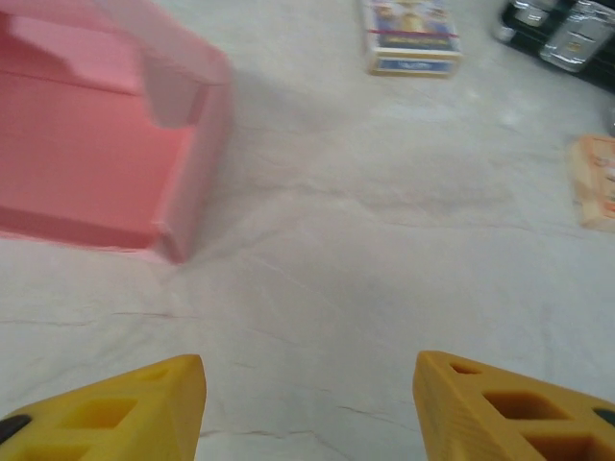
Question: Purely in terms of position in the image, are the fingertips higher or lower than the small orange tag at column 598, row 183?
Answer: Lower

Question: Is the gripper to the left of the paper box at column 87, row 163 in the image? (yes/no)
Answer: No

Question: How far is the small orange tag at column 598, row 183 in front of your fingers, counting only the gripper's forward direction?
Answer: Around 13.9 cm

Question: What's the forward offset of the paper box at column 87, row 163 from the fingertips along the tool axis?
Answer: Around 13.4 cm

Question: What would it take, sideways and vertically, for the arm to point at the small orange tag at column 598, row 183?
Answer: 16.8 cm right / 0.2 cm up

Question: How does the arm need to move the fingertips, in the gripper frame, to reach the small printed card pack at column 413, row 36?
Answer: 7.1 cm right / 7.9 cm up / 21.2 cm forward

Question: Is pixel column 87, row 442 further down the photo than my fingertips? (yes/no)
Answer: Yes

